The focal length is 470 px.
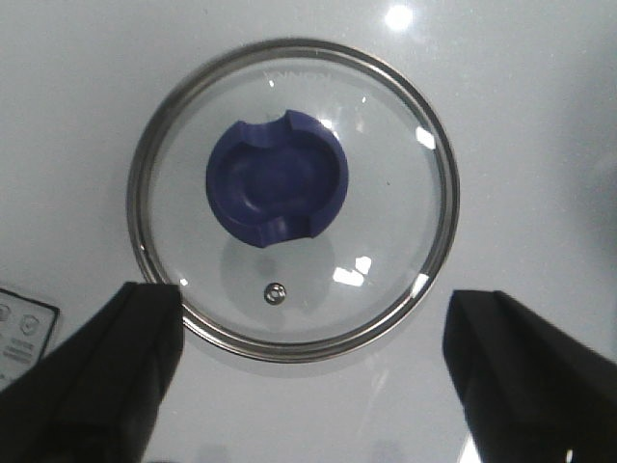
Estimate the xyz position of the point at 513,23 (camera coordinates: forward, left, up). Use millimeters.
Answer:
(255, -109, 100)

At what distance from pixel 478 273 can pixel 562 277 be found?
0.133 ft

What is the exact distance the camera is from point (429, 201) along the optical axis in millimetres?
247

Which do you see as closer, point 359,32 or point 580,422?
point 580,422

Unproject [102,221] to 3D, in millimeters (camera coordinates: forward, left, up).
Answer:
(262, 114, -6)

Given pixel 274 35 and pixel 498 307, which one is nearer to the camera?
pixel 498 307

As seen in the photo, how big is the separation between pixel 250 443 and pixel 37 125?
0.687 ft

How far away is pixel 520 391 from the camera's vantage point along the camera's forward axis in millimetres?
77

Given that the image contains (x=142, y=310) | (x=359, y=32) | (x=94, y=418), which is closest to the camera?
(x=94, y=418)

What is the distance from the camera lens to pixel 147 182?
0.872 ft

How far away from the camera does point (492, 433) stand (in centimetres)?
7.9

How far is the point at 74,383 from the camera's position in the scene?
0.240 feet

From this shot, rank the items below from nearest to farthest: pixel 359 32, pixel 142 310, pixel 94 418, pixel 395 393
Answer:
pixel 94 418 → pixel 142 310 → pixel 395 393 → pixel 359 32

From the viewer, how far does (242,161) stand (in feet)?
0.68

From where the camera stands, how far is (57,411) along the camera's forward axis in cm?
6.8

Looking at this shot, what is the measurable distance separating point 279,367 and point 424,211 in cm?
11.1

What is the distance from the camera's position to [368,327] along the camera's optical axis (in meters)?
0.24

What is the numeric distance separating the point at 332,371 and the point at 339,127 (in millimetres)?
128

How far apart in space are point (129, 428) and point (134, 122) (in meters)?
0.22

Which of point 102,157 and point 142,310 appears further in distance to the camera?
point 102,157

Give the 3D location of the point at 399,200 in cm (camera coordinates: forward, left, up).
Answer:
(24.8, -4.7, 0.5)

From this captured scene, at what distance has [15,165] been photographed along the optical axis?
26.9cm

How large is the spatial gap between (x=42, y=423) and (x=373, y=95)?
0.732 feet
